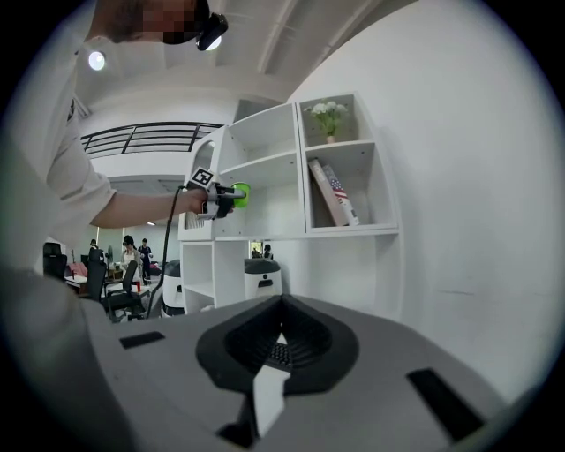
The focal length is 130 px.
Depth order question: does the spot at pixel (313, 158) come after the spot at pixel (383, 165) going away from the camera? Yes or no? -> yes
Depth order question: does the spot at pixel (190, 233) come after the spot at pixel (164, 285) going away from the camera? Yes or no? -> no
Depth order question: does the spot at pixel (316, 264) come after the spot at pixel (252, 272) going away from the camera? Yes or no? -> no
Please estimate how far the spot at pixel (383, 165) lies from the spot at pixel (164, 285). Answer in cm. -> roughly 174.7 cm
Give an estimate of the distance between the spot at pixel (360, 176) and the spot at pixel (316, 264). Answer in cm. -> roughly 71.8 cm
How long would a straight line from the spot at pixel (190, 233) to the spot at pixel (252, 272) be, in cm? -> roughly 86.8 cm
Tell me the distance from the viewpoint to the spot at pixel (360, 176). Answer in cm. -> roughly 58.2 cm
